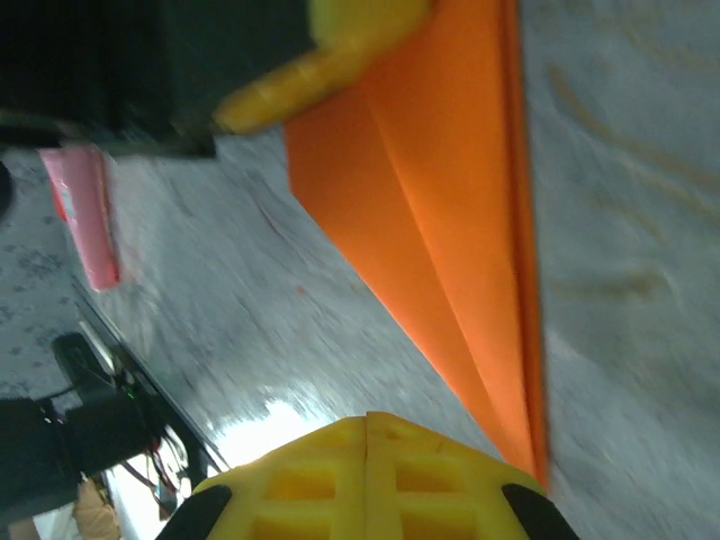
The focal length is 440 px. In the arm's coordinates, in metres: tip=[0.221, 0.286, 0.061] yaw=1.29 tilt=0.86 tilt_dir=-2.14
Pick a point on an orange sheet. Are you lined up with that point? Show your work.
Orange sheet: at (408, 163)
Where the gripper would land if lowered vertically: (486, 370)
Offset right in the image ≈ -0.027 m
Offset up in the image ≈ 0.057 m
Image right, in the arm's axes = (cos(yaw), sin(yaw)) = (cos(1.29), sin(1.29)) = (0.277, 0.961)
Image up, in the arm's axes = (-sin(yaw), cos(yaw)) = (-0.961, 0.277)
Move = offset right * image right + offset up * image up = -0.027 * (0.277, 0.961) + 0.057 * (-0.961, 0.277) = (-0.062, -0.010) m
Goal = tip + move = (0.221, 0.286) + (-0.062, -0.010) = (0.159, 0.276) m
Distance to move = sqrt((-0.062)^2 + (-0.010)^2) = 0.063 m
Lined up (within 0.02 m)? 0.063 >= 0.02, so no
